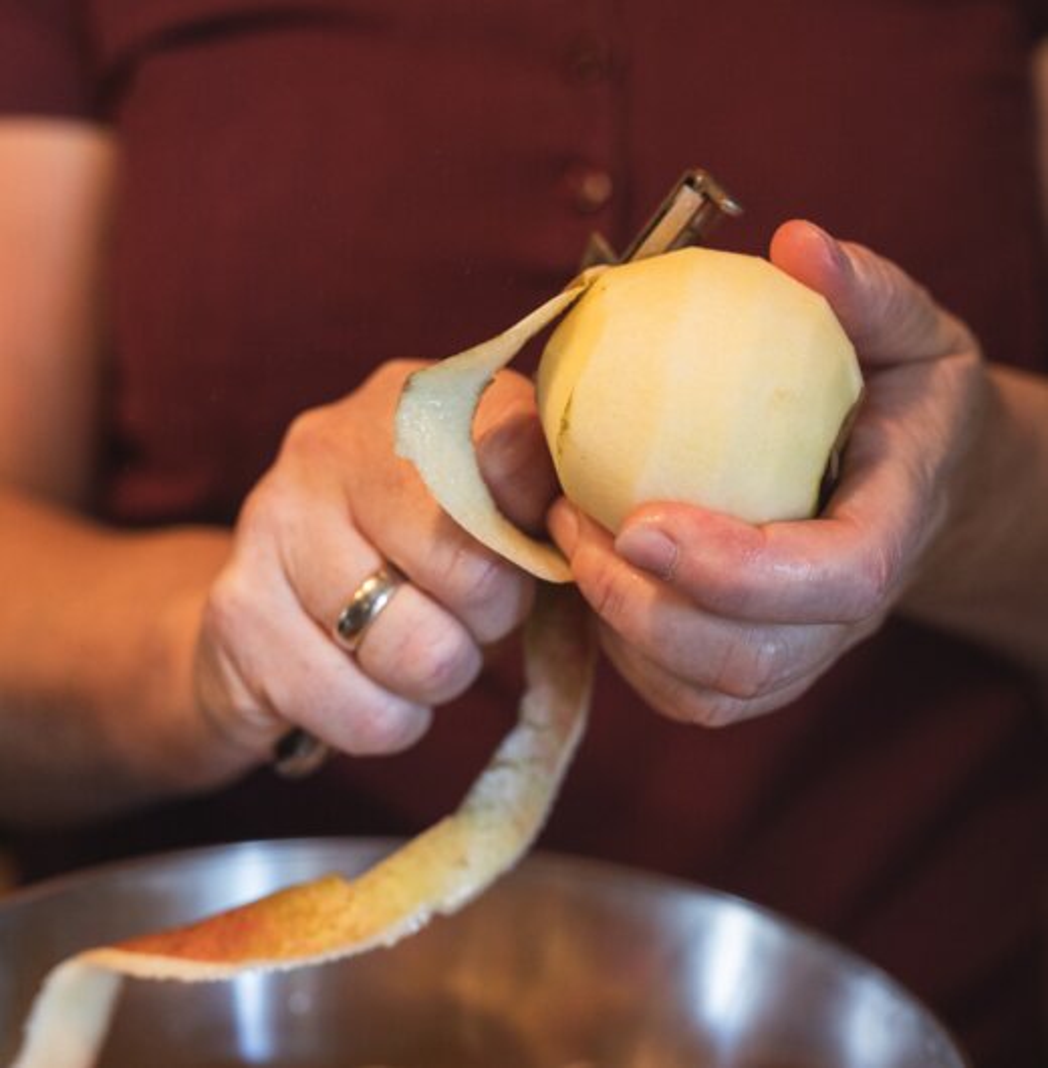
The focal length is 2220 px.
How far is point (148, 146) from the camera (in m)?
0.67
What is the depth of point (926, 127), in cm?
60.9
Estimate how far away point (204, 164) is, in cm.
64.2
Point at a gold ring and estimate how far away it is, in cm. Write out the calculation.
Pixel: (365, 607)
Endpoints: (339, 643), (394, 567)
Size in the image = sqrt((394 - 339)^2 + (643 - 567)^2) = 94 px
Physical size: about 2.1 cm
Depth = focal length * physical size / size in the image = 2220 * 2.1 / 94 = 49.6 cm
